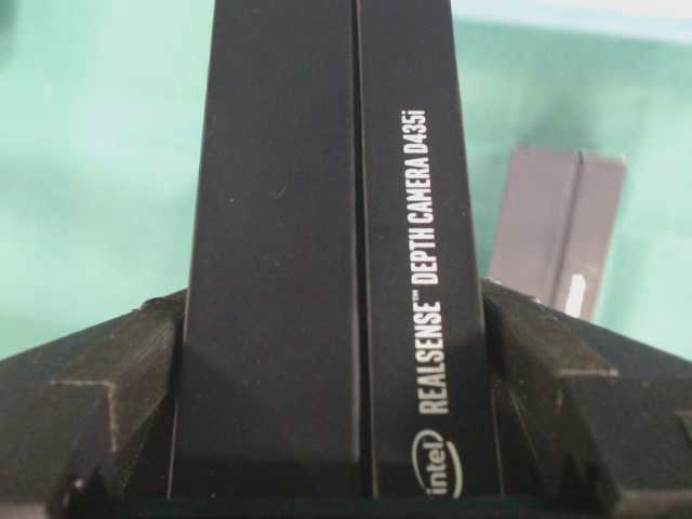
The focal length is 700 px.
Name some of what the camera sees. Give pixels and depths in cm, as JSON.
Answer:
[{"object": "black box", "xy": [325, 239], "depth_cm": 13.2}]

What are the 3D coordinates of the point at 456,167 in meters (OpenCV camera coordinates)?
(0.023, -0.020, 0.139)

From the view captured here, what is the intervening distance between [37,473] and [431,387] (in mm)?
66

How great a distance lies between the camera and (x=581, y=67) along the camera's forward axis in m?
0.41

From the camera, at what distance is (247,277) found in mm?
128

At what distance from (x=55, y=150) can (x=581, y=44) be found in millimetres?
343

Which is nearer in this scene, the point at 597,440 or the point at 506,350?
the point at 597,440

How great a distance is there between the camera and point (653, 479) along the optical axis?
0.08m

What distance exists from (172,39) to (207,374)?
0.38 meters

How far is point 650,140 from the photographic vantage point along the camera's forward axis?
1.332 ft

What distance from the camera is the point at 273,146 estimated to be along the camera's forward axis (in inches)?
5.40

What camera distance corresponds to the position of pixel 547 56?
0.41 m

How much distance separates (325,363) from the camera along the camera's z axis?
123mm

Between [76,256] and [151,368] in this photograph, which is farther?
[76,256]

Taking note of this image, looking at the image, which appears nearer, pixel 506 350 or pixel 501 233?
pixel 506 350

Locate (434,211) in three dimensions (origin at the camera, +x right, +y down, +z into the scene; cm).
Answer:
(1.8, -1.1, 13.6)

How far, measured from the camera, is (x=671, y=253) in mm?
413

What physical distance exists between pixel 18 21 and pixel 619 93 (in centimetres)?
38.4
